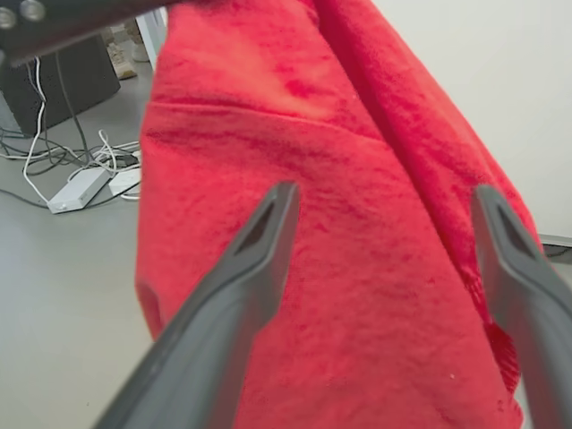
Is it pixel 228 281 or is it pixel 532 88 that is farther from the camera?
pixel 532 88

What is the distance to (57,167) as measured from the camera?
1577 mm

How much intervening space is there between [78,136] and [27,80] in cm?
27.5

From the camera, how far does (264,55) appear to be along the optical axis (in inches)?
4.54

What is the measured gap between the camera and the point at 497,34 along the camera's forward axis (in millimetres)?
564

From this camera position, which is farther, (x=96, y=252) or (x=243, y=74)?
(x=96, y=252)

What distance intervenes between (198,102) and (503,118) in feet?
2.101

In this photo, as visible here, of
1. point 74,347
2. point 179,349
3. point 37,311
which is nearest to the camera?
point 179,349

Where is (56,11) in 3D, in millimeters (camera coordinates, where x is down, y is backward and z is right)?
(-47, -108, -52)

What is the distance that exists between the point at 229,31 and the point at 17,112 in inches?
77.08

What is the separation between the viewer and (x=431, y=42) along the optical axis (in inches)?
24.37

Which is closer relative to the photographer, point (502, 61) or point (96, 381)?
point (502, 61)

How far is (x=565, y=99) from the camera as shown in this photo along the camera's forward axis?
56.5 centimetres

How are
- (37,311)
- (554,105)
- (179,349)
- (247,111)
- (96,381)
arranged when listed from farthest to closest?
1. (37,311)
2. (96,381)
3. (554,105)
4. (247,111)
5. (179,349)

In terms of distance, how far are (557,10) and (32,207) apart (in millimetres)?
1378

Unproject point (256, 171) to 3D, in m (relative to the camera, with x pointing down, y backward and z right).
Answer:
(-0.011, -0.115, -0.007)

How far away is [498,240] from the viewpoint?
0.081 meters

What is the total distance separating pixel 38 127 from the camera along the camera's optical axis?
1849mm

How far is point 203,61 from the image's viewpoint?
0.111m

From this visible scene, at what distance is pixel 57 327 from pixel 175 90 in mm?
936

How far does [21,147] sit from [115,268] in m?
1.010

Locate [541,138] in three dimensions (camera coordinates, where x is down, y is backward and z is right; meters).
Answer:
(-0.117, -0.617, 0.397)

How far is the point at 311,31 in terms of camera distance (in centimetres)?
11.6
